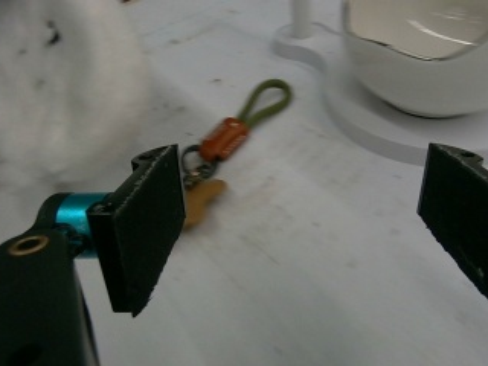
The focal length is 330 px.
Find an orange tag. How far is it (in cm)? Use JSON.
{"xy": [224, 139], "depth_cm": 23.9}
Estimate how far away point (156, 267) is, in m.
0.09
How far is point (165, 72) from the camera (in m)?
0.34
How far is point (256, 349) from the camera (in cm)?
15.2
